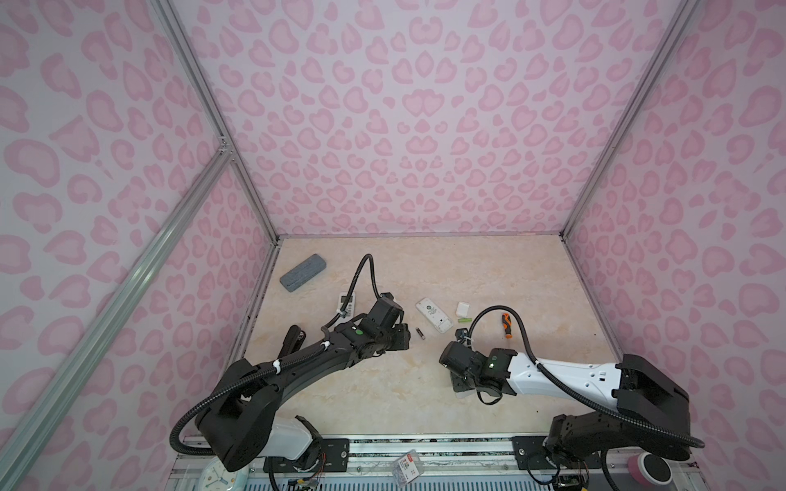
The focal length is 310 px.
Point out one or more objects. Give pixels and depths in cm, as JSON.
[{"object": "grey rectangular sponge block", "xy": [303, 272], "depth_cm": 107.4}]
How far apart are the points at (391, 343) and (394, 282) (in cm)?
35.6
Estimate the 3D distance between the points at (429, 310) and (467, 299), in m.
0.143
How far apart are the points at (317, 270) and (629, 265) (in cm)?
101.7
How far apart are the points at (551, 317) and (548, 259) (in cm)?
25.1
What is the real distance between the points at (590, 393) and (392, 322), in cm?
38.3
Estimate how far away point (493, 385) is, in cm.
58.5
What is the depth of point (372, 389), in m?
0.850
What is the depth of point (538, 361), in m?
0.539
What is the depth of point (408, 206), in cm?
116.1
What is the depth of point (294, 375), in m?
0.478
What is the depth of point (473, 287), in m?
1.077
